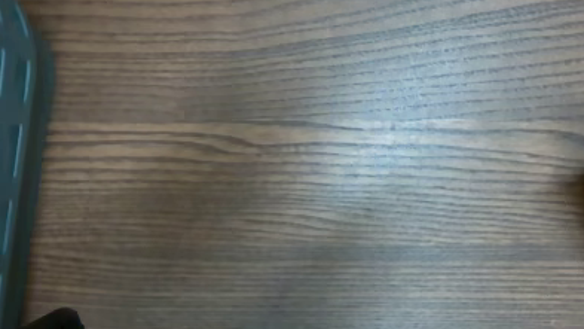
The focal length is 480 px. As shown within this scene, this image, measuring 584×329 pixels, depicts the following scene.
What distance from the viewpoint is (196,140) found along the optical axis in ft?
0.932

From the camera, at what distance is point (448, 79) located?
0.904 feet

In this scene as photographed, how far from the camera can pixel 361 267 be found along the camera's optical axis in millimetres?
281

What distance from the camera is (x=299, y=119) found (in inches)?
11.05

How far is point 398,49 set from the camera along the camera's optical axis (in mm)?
277

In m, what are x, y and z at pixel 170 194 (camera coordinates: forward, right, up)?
(0.286, -0.070, -0.017)

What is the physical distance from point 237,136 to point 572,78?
20.0 cm

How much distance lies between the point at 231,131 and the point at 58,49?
109 millimetres

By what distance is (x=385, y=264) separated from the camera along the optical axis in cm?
28.0

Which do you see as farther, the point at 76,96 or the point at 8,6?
the point at 76,96

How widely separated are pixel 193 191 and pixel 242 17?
0.104m

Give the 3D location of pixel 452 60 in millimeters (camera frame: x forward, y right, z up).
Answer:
(275, 94, 61)

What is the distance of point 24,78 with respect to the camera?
237mm

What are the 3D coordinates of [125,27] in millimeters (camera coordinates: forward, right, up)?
(285, -95, 79)

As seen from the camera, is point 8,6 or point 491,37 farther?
point 491,37

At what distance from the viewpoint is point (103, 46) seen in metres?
0.286

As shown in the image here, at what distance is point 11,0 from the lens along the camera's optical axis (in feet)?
0.780

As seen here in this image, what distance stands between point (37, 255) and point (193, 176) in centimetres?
10.2

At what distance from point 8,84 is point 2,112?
0.013 metres

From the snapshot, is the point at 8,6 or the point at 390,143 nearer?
the point at 8,6

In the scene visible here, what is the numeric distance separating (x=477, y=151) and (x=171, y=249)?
18.8 cm
